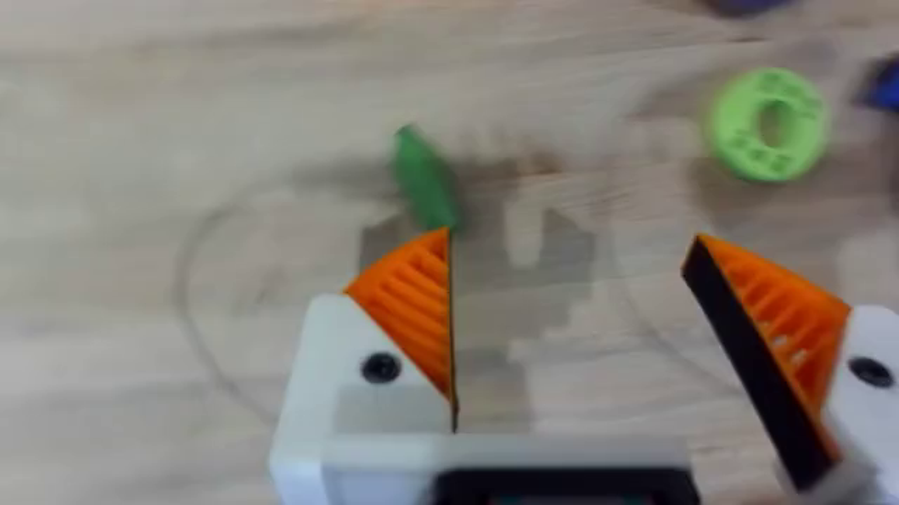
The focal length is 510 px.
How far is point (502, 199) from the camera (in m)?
0.425
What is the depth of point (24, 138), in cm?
39.6
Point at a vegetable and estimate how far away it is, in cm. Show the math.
Location: (423, 177)
Opposite edges: (399, 129), (448, 226)
Span in the image = sqrt((448 - 399)**2 + (226 - 129)**2) = 109 px
Actual span ~ 8.9 cm
Distance = focal length * actual span / span in the image = 510 * 8.9 / 109 = 41.6 cm
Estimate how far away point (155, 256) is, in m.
0.398
